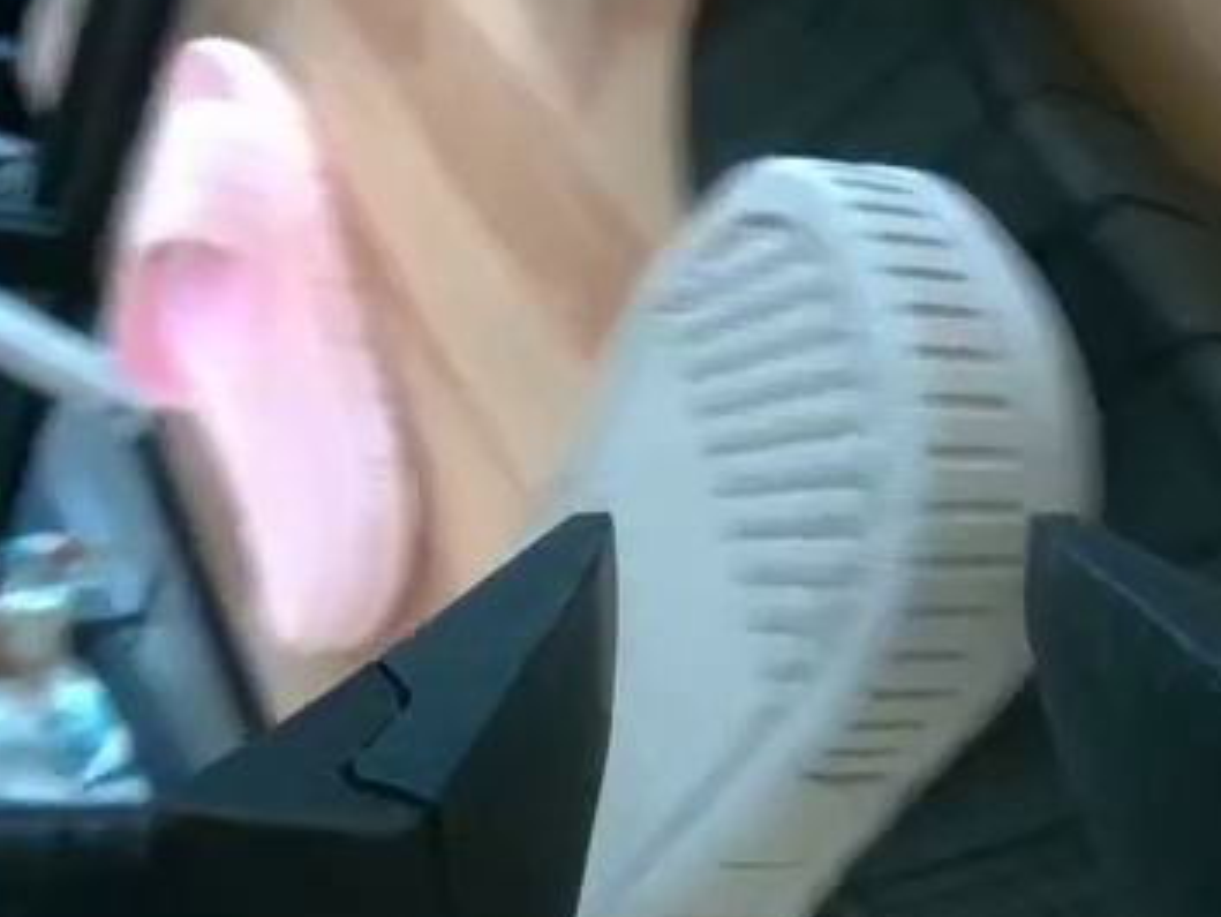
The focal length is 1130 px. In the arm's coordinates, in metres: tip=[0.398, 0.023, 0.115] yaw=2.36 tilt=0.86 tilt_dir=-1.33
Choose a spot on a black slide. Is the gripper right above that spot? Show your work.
Black slide: pixel (890, 50)
Going straight down, the gripper lands at: (968, 549)
Error right in the image ≈ -0.046 m
Error up in the image ≈ 0.078 m
Image right, in the arm's axes = (cos(yaw), sin(yaw)) = (cos(2.36), sin(2.36)) = (-0.710, 0.704)
Image up, in the arm's axes = (-sin(yaw), cos(yaw)) = (-0.704, -0.710)
Move = error right * image right + error up * image up = -0.046 * (-0.710, 0.704) + 0.078 * (-0.704, -0.710) = (-0.022, -0.088) m
New position = tip + move = (0.398, 0.023) + (-0.022, -0.088) = (0.376, -0.065) m
Distance to move = sqrt((-0.022)^2 + (-0.088)^2) = 0.091 m
Lined up (within 0.02 m)? 0.091 >= 0.02, so no
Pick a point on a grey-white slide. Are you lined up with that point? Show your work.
Grey-white slide: pixel (842, 430)
Going straight down, the gripper lands at: (968, 549)
Error right in the image ≈ -0.017 m
Error up in the image ≈ 0.013 m
Image right, in the arm's axes = (cos(yaw), sin(yaw)) = (cos(2.36), sin(2.36)) = (-0.710, 0.704)
Image up, in the arm's axes = (-sin(yaw), cos(yaw)) = (-0.704, -0.710)
Move = error right * image right + error up * image up = -0.017 * (-0.710, 0.704) + 0.013 * (-0.704, -0.710) = (0.003, -0.021) m
New position = tip + move = (0.398, 0.023) + (0.003, -0.021) = (0.401, 0.002) m
Distance to move = sqrt(0.003^2 + (-0.021)^2) = 0.021 m
Lined up (within 0.02 m)? 0.021 >= 0.02, so no
